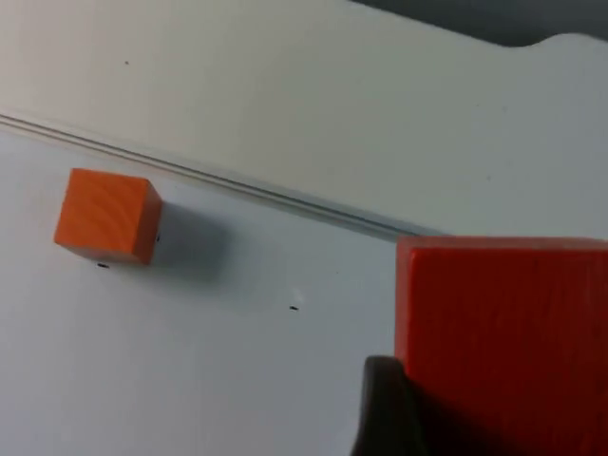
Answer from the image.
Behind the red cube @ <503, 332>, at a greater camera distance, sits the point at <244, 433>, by 29.0 cm.
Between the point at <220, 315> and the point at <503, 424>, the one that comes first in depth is the point at <503, 424>.
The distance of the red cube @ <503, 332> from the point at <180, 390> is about 32.7 cm.
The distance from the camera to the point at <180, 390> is 39.5 cm.
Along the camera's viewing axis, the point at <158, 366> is 39.8 cm out.
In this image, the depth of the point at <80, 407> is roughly 39.3 cm.
